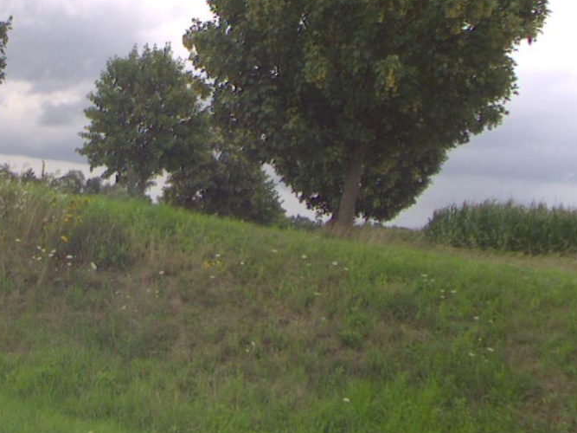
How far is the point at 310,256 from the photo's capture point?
8.76 metres

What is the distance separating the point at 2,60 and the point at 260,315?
16.4m

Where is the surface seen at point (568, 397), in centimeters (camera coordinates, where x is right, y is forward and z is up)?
(196, 678, -126)

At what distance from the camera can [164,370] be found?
24.8 ft

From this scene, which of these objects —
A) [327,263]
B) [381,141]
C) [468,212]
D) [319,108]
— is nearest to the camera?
[327,263]

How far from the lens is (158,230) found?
9.68 m

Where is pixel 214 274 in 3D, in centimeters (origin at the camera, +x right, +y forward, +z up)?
(-76, 876, -57)

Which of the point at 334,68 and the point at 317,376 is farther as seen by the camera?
the point at 334,68

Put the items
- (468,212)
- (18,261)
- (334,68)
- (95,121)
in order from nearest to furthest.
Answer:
(18,261) → (334,68) → (468,212) → (95,121)

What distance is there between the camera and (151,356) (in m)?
7.85

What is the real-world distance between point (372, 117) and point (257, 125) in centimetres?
298

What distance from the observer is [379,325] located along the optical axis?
7741 mm

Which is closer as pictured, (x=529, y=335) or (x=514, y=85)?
(x=529, y=335)

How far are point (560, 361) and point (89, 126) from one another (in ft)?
125

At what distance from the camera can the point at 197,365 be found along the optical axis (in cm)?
758

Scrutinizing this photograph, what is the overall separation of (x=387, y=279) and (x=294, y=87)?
10460 millimetres

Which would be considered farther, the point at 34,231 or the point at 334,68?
the point at 334,68

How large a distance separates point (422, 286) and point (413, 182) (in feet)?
104

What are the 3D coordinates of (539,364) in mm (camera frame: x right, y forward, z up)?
(1849, 7122, -1086)

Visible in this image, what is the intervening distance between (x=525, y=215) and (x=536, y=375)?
75.1 ft

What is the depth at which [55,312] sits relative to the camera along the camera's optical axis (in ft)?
28.2

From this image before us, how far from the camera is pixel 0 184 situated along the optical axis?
11.1 meters

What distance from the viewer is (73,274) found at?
9.21m
